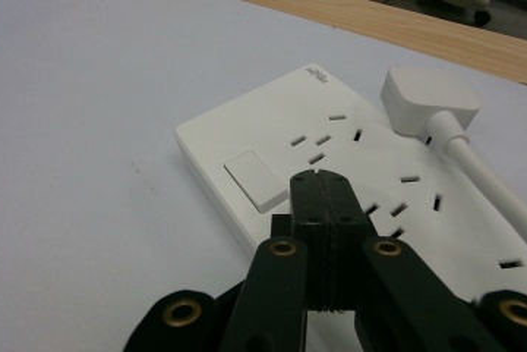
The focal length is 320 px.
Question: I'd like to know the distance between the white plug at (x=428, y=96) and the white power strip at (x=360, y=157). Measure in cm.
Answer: 3.8 cm

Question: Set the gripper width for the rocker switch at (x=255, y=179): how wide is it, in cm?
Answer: 1.4 cm

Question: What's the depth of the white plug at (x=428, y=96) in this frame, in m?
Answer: 0.133 m

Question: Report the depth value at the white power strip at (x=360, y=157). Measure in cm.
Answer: 13.4 cm

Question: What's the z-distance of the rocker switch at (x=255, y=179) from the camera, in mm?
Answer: 127 mm

